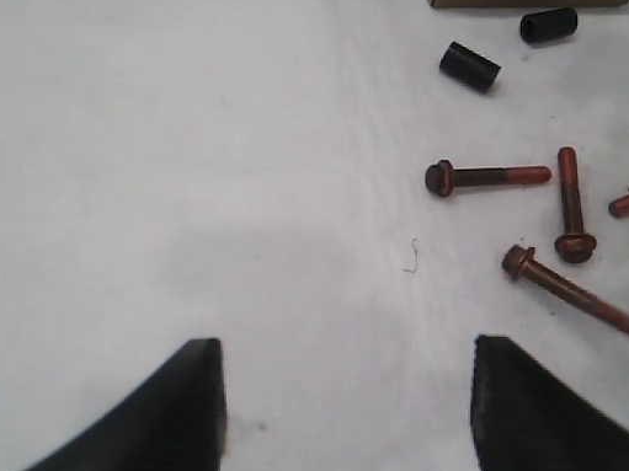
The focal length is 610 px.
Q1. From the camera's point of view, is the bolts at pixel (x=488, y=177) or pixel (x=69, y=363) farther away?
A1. The bolts at pixel (x=488, y=177)

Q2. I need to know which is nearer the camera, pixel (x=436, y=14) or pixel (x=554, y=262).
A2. Pixel (x=554, y=262)

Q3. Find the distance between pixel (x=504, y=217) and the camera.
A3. Approximately 32.7 cm

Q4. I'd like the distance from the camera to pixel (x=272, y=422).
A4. Approximately 26.4 cm

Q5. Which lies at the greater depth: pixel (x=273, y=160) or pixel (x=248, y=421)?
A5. Pixel (x=273, y=160)

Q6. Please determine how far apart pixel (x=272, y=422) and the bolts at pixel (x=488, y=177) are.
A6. Approximately 17.0 cm

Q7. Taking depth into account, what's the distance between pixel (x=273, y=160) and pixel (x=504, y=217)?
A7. Approximately 12.9 cm

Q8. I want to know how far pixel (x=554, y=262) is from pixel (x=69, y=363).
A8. Approximately 23.9 cm

